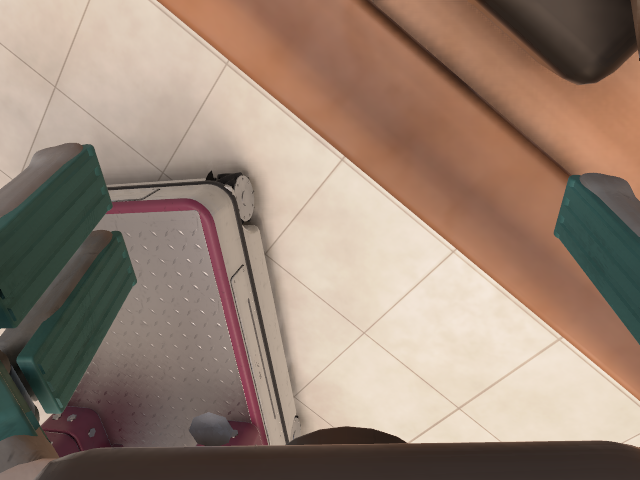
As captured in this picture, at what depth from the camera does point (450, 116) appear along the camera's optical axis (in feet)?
0.582

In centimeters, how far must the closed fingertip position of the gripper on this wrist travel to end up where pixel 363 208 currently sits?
89.4

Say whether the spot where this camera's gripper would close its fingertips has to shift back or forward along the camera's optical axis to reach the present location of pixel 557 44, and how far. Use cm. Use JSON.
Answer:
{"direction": "back", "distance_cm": 1.8}

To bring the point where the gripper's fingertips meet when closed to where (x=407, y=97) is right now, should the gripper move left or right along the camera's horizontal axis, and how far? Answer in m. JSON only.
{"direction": "right", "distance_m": 0.028}

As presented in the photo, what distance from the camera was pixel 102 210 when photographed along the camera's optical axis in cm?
12.5

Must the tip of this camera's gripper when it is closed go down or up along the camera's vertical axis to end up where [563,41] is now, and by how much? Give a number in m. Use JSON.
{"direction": "up", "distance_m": 0.038}

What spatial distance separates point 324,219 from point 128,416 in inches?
25.49

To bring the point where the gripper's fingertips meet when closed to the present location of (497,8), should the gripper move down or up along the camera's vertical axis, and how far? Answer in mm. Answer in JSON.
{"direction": "up", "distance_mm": 48}

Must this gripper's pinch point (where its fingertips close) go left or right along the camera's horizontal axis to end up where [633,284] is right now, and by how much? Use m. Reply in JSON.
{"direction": "right", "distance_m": 0.060}

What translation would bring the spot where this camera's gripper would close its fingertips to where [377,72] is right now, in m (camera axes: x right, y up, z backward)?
(0.017, 0.053, -0.045)

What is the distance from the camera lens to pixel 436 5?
171 mm

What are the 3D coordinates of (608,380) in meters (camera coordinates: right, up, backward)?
(0.623, -0.304, -1.045)

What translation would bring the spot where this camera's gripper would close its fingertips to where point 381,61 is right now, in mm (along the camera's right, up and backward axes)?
(18, 57, -43)

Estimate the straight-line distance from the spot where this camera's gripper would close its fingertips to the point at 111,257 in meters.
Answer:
0.061

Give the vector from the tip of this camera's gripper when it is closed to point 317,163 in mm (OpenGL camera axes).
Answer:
(-10, 151, -872)

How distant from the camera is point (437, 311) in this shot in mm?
1079

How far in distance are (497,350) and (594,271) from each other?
1052 mm

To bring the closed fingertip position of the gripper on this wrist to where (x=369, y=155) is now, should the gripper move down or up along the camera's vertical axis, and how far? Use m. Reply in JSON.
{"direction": "up", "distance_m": 0.025}

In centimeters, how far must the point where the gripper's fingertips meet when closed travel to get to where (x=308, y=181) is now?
90.2
